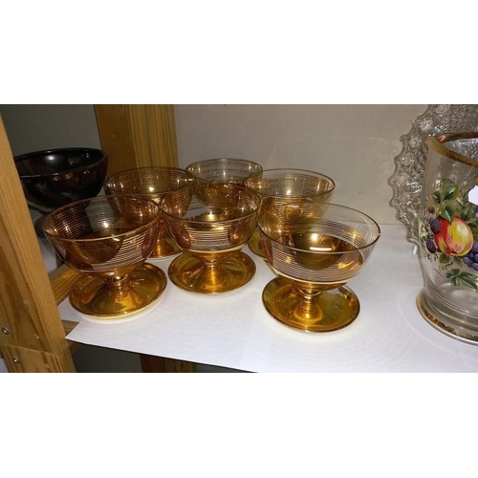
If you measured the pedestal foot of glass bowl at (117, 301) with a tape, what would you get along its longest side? About 8.0 cm.
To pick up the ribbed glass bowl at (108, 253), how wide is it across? About 10.1 cm.
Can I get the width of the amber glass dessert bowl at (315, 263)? About 10.4 cm.
